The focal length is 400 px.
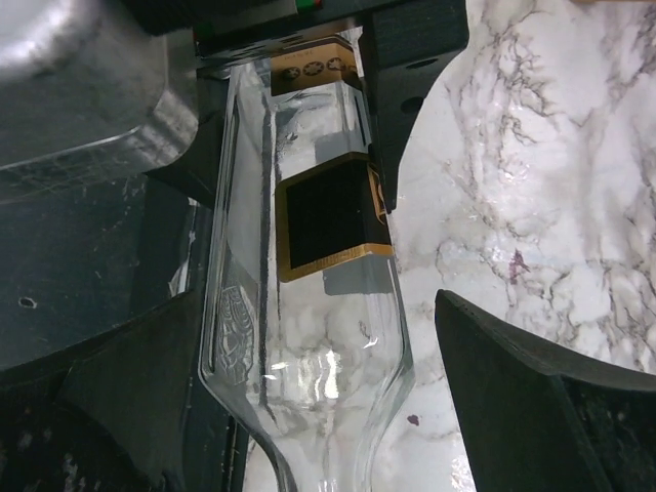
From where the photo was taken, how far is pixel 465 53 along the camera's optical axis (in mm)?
352

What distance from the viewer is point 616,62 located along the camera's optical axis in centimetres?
31.9

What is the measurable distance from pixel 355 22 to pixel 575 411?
92 millimetres

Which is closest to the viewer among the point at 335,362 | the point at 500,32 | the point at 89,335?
the point at 335,362

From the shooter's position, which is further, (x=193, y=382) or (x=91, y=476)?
(x=193, y=382)

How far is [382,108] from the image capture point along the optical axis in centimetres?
12.4

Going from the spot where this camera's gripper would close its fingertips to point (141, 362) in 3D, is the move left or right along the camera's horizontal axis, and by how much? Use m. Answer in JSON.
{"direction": "left", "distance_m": 0.044}

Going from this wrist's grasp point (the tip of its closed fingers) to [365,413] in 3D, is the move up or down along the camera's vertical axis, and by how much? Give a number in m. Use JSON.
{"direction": "down", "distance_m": 0.027}

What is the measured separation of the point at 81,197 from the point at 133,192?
0.070 meters

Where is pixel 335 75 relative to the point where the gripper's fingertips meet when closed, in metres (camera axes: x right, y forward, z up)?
(0.008, 0.020, 0.093)

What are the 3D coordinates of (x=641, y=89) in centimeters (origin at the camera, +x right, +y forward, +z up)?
(24.3, 31.1, 12.5)

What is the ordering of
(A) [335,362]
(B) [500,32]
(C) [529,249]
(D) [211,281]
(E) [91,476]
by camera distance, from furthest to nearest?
1. (B) [500,32]
2. (C) [529,249]
3. (D) [211,281]
4. (A) [335,362]
5. (E) [91,476]

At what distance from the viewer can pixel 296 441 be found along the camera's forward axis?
114mm

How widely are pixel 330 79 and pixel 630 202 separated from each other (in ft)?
0.878

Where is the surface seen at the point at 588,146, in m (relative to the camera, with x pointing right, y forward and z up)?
(0.205, 0.316, 0.082)

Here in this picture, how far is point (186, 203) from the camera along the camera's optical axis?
0.403m

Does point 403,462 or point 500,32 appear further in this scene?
point 500,32

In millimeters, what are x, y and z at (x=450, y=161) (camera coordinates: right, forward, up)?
(102, 343, 75)

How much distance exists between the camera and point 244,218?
5.66 inches

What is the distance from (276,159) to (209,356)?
0.074 meters

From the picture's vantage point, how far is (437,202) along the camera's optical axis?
1.117 feet

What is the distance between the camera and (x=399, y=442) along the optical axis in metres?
0.321

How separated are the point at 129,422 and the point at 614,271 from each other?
0.332 metres

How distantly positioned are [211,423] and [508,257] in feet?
0.978

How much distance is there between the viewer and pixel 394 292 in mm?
120

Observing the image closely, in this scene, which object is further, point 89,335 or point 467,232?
point 89,335

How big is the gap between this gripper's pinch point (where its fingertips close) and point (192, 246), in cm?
28.0
